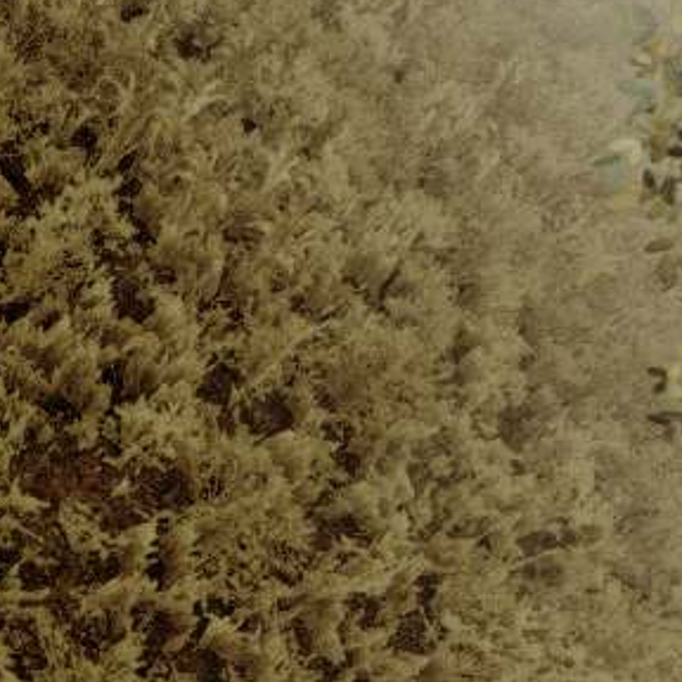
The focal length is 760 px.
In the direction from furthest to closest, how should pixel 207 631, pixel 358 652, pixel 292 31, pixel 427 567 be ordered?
pixel 292 31, pixel 427 567, pixel 358 652, pixel 207 631

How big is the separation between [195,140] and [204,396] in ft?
5.33

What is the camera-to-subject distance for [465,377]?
5528 millimetres

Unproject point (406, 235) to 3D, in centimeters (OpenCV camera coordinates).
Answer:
(42, -72, 550)

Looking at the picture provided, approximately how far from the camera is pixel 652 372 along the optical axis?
190 inches

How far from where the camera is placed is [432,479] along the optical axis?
482 centimetres

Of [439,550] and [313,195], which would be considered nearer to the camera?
[439,550]

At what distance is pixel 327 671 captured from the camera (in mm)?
3710

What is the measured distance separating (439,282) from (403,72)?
282cm

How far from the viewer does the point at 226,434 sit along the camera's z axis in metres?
3.71

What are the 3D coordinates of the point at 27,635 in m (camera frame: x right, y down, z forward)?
(-1.31, 1.24, 2.95)

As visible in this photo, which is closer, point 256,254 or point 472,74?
point 256,254

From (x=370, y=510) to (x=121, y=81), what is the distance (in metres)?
2.87

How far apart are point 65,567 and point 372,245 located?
2898 mm

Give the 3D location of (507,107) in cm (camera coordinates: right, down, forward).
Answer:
(139, -199, 696)

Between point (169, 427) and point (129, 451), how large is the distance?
0.22 m

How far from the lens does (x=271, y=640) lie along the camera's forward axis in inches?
126

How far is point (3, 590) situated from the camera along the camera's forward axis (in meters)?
2.96

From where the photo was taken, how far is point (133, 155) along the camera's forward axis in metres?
4.72

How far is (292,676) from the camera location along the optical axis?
339 cm

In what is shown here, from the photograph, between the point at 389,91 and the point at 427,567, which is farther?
the point at 389,91

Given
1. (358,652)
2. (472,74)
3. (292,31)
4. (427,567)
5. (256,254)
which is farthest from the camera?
(472,74)

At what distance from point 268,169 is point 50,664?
3070mm
